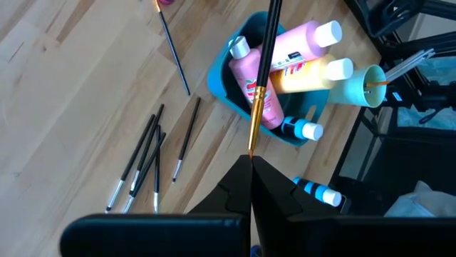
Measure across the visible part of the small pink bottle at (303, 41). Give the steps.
True size ≈ 4.7 cm
Endpoints: (299, 26), (309, 60)
Apparent size = √((309 − 299)² + (60 − 26)²) = 35 px
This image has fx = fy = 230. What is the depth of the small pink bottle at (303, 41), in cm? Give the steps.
Depth = focal length × true size ÷ apparent size = 230 × 4.7 ÷ 35 = 30.9 cm
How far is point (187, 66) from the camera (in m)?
0.366
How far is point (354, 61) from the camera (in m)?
0.579
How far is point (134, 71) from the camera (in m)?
0.328
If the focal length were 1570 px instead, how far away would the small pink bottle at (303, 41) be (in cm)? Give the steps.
Depth = focal length × true size ÷ apparent size = 1570 × 4.7 ÷ 35 = 210.8 cm
